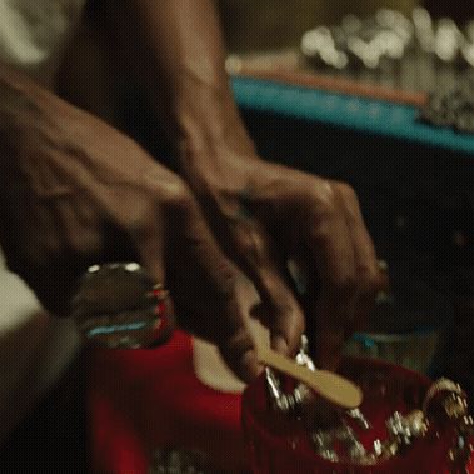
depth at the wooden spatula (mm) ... 691
